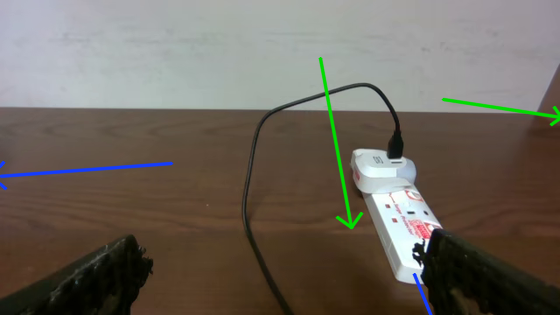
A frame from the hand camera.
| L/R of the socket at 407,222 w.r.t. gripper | right |
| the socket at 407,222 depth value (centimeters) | 30 |
